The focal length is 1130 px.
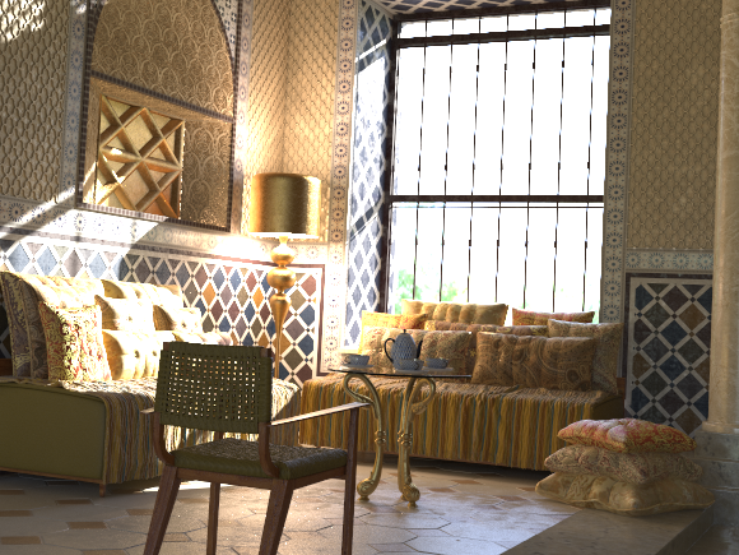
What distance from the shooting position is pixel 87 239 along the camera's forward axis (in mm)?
9678

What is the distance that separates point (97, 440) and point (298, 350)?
4.75 meters

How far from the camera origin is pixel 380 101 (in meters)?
13.1

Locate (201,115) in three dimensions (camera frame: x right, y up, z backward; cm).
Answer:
(-169, 164, -1136)

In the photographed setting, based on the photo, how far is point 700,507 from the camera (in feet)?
29.1

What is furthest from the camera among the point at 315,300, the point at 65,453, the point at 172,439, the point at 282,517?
the point at 315,300

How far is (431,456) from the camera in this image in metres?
10.4

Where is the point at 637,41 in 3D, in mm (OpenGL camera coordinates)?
(2649, 2330, -11159)

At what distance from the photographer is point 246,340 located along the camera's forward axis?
12.2m

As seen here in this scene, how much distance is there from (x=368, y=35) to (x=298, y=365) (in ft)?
12.5

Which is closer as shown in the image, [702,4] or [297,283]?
[702,4]

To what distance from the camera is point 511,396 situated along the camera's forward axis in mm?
10232

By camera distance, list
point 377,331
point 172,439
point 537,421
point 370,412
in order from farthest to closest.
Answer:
point 377,331, point 370,412, point 537,421, point 172,439

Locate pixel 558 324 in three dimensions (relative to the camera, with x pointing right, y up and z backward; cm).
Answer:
(182, -45, -1091)

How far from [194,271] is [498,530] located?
15.8ft

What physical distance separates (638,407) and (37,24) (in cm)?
652

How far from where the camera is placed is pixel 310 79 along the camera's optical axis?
41.6 feet

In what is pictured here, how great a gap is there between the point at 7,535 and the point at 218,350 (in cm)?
212

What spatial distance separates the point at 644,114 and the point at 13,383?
21.2 ft

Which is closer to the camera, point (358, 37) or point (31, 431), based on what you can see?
point (31, 431)

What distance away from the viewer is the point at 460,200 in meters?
12.9

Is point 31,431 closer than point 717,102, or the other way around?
point 31,431

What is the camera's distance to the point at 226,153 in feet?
38.4
